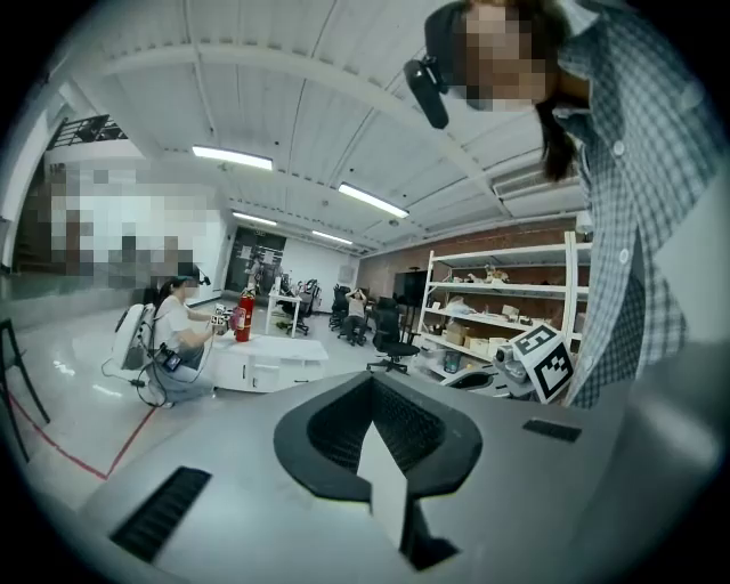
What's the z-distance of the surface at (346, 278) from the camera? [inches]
234.6 in
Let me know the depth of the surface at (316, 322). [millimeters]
4864 mm
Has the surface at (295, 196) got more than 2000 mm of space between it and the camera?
Yep
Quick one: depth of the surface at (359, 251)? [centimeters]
604.5 cm
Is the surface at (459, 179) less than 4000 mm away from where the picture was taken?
Yep
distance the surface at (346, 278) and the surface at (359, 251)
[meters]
1.101 m
